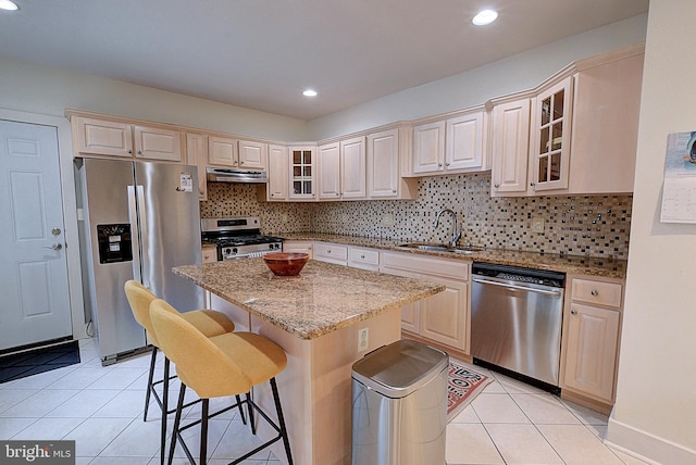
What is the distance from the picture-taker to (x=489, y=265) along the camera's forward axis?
93.7 inches

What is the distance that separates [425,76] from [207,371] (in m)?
3.18

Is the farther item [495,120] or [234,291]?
[495,120]

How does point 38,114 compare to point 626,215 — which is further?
point 38,114

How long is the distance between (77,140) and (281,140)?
7.66 ft

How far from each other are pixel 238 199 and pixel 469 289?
10.0ft

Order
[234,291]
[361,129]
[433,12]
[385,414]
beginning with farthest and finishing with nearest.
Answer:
[361,129]
[433,12]
[234,291]
[385,414]

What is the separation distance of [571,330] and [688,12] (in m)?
1.75

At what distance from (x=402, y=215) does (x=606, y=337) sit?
7.14ft

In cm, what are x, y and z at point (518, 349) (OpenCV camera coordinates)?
(125, 86, 229)

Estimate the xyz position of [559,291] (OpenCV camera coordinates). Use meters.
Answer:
(1.39, 0.39, 2.05)

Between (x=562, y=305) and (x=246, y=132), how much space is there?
3.95 meters

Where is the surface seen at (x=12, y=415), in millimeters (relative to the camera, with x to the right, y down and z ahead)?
(-2157, 1178, 2010)

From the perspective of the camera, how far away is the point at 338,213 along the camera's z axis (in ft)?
14.9

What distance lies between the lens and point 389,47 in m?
2.54

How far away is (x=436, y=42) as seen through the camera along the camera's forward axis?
2.48m

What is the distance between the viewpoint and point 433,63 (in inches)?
112

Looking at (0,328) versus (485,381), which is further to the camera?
(0,328)

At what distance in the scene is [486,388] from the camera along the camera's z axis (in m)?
2.29

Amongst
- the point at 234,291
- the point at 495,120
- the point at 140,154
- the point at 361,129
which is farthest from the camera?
the point at 361,129

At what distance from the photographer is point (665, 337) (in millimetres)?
1565

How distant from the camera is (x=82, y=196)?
3041 mm

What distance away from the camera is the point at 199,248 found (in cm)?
313
